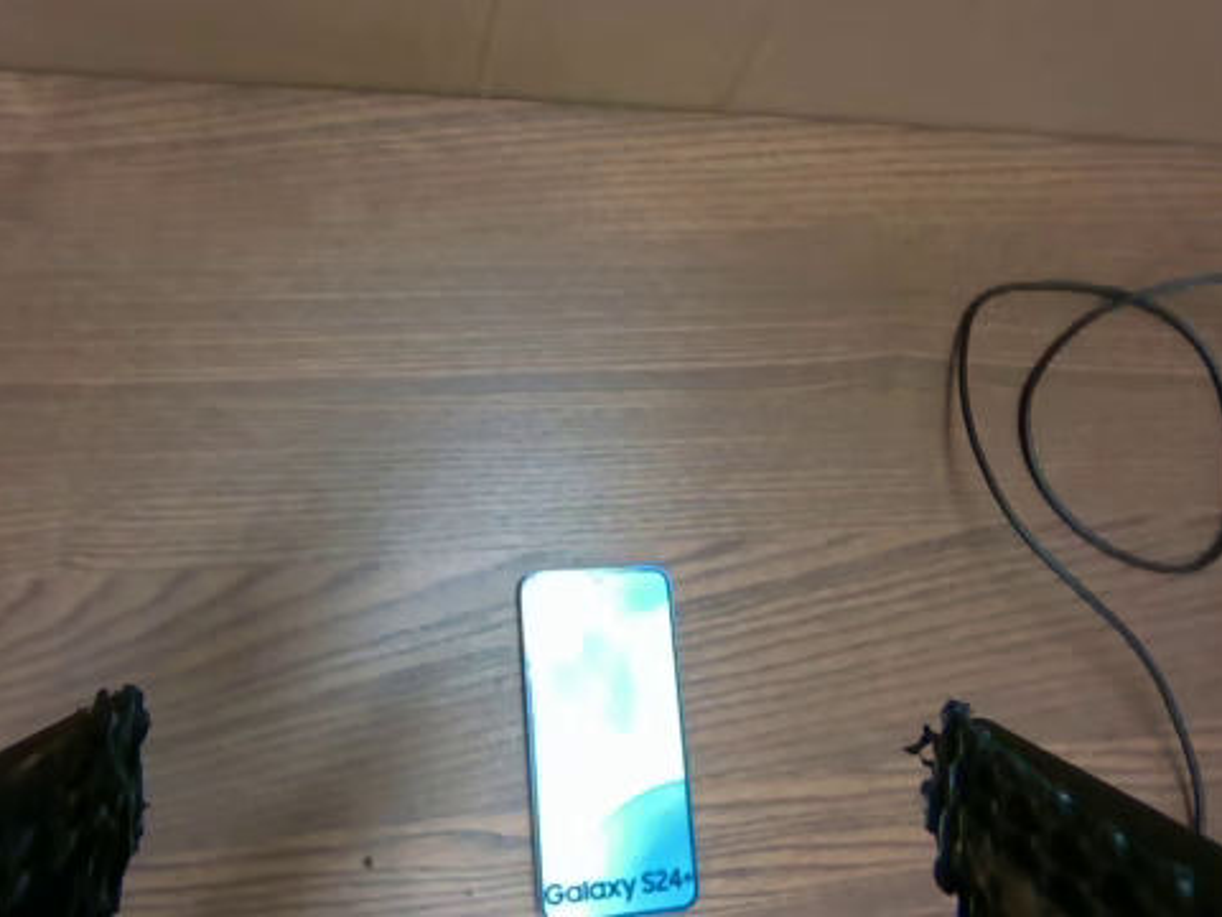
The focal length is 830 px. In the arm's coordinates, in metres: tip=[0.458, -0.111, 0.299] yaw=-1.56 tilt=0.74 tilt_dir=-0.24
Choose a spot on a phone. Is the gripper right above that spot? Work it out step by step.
Phone: at (612, 818)
Spot straight below the gripper: (394, 693)
Error right in the picture ~ 0.101 m
Error up in the picture ~ -0.054 m
Picture right, in the arm's axes = (cos(yaw), sin(yaw)) = (cos(-1.56), sin(-1.56)) = (0.011, -1.000)
Picture up, in the arm's axes = (-sin(yaw), cos(yaw)) = (1.000, 0.011)
Move = error right * picture right + error up * picture up = 0.101 * (0.011, -1.000) + (-0.054) * (1.000, 0.011) = (-0.053, -0.102) m
Target = tip + move = (0.458, -0.111) + (-0.053, -0.102) = (0.405, -0.213) m
Length of the move = sqrt((-0.053)**2 + (-0.102)**2) = 0.115 m
Lined up (within 0.02 m)? 0.115 >= 0.02, so no
